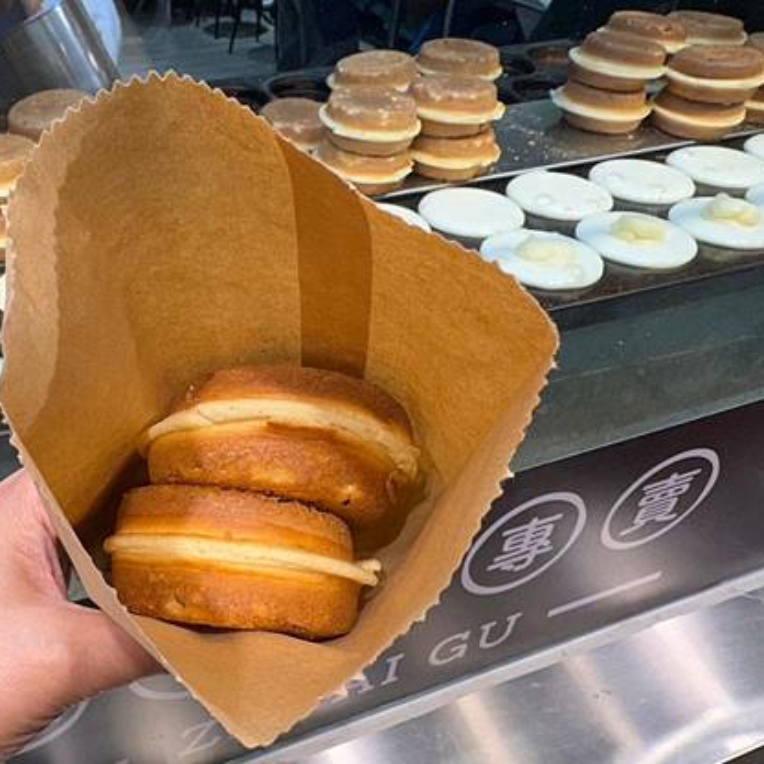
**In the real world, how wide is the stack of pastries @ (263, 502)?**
The breadth of the stack of pastries @ (263, 502) is about 7.7 centimetres.

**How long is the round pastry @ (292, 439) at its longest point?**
Taking its longest dimension, the round pastry @ (292, 439) measures about 7.4 centimetres.

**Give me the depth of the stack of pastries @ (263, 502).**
Relative to the camera, the stack of pastries @ (263, 502) sits at a depth of 32.2 centimetres.

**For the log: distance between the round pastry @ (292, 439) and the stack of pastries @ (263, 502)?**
A string stretched from the round pastry @ (292, 439) to the stack of pastries @ (263, 502) would measure 2.2 centimetres.

